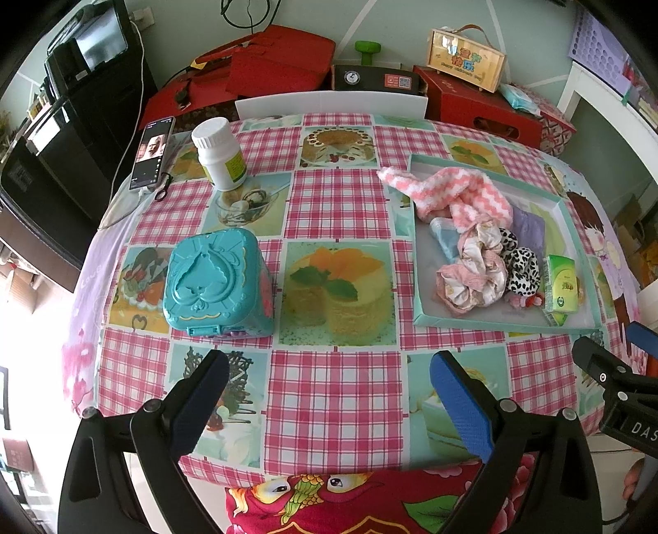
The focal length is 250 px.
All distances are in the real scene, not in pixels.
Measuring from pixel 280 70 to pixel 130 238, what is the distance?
1.365ft

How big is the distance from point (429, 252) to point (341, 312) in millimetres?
119

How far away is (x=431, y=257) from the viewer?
0.26 m

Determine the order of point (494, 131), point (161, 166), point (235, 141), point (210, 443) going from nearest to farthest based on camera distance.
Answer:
point (210, 443) < point (235, 141) < point (161, 166) < point (494, 131)

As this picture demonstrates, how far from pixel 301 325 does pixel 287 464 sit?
13.5 centimetres

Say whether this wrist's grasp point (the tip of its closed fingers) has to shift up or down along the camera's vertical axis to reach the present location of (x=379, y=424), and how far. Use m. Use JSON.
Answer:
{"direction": "down", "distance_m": 0.090}

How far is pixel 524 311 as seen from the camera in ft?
0.74

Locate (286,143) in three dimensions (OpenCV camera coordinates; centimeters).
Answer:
(-6.7, -22.8, 36.7)

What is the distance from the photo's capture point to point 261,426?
0.20 m

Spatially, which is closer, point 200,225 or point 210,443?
point 210,443

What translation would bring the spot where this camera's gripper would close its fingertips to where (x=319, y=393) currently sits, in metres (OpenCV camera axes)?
(-0.007, 0.065, 0.082)

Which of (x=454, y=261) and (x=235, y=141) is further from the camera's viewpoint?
(x=235, y=141)

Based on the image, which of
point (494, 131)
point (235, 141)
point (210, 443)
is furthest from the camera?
point (494, 131)

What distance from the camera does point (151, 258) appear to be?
0.28m

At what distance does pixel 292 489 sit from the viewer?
0.505ft

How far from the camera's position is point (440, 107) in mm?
426

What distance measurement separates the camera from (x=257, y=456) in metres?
0.18

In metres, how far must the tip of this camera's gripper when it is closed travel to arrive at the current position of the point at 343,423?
0.11

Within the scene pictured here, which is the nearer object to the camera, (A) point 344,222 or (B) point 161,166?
(A) point 344,222

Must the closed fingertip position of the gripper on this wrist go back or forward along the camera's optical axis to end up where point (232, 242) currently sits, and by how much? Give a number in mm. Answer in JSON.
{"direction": "forward", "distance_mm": 53}

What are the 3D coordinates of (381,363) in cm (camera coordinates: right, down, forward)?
(4.9, 7.5, 22.3)

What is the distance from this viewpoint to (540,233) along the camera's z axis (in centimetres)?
24.1

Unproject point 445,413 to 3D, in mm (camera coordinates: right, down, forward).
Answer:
(109, 121, 193)

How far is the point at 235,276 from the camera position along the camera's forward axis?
0.17m

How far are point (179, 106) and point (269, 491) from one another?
73.5cm

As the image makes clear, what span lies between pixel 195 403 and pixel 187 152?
1.577ft

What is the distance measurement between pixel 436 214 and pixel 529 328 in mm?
169
